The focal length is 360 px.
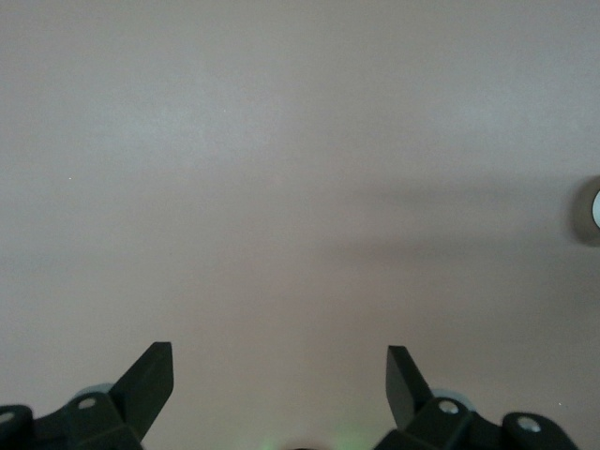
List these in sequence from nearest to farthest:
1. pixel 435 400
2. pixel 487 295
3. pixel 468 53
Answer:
pixel 435 400 → pixel 468 53 → pixel 487 295

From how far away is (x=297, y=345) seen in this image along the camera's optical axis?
0.65 meters

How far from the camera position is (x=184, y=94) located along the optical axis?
56.9 centimetres

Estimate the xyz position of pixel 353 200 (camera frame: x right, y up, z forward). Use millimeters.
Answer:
(84, 47, 598)

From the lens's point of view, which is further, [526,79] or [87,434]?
[526,79]

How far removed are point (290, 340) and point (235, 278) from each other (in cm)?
14.8

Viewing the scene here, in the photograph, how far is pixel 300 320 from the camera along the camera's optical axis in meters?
0.64

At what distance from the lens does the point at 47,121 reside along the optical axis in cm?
58.0

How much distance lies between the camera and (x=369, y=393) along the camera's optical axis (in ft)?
2.18

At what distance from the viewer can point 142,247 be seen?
0.62m

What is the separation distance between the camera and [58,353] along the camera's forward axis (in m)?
0.66

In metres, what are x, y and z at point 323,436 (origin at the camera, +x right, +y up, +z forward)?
(0.040, -0.392, 0.683)

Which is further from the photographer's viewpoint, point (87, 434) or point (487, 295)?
point (487, 295)

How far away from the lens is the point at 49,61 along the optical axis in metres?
0.56

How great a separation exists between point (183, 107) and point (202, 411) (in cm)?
54.5

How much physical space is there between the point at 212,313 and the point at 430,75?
533 millimetres

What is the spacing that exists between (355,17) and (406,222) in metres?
0.33

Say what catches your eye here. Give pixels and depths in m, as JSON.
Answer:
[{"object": "table", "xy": [280, 375], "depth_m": 0.660}]
